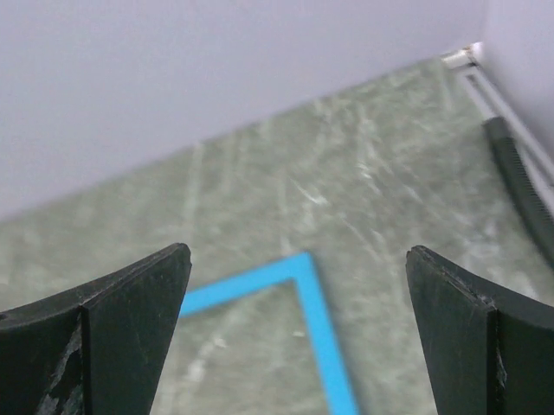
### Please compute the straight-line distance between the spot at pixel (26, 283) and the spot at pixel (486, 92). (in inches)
23 in

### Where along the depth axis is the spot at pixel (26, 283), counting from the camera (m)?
0.47 m

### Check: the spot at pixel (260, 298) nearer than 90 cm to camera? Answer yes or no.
yes

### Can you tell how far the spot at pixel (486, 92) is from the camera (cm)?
41 cm

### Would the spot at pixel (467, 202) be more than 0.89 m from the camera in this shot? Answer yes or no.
no

